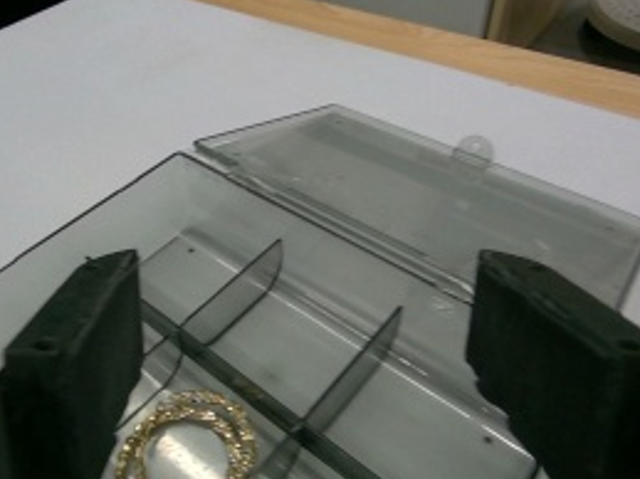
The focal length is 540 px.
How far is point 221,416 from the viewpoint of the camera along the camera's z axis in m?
0.19

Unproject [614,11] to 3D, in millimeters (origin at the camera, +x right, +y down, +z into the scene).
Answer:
(826, -648, 1629)

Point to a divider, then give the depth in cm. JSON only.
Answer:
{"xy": [235, 307], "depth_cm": 22.1}

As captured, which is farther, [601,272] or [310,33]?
[310,33]

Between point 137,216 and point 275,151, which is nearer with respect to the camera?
point 137,216

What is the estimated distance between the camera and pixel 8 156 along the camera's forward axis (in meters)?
0.32

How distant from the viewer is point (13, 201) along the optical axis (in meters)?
0.28

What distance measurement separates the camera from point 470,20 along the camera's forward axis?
54.91 inches

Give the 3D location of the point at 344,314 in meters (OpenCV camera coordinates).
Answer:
(0.010, 0.031, 0.224)

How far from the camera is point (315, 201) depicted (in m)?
0.22

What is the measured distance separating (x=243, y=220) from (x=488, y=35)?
1349 millimetres

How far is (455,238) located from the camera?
0.26 metres

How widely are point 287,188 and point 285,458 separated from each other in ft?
0.34

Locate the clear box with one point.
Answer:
[124,220]

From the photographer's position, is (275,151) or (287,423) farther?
(275,151)

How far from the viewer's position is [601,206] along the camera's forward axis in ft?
0.91

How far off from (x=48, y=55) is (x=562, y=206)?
1.272ft

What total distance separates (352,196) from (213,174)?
6.1 cm

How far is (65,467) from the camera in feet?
0.21
